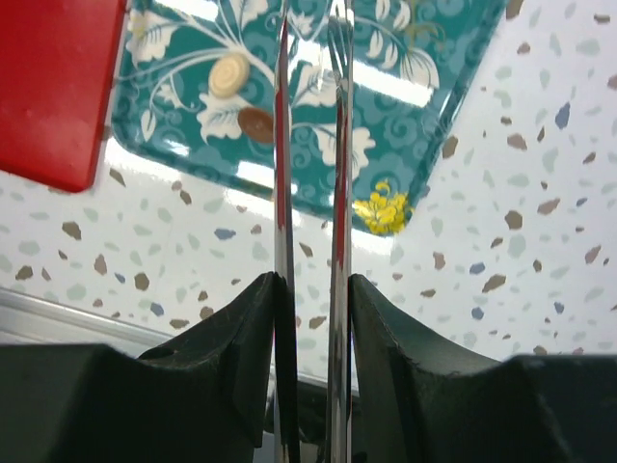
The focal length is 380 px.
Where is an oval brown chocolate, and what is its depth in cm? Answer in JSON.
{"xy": [255, 122], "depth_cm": 30.3}
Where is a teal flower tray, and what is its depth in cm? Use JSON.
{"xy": [418, 48], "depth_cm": 30.7}
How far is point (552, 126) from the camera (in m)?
0.34
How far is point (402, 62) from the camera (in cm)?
31.0
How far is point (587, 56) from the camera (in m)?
0.32
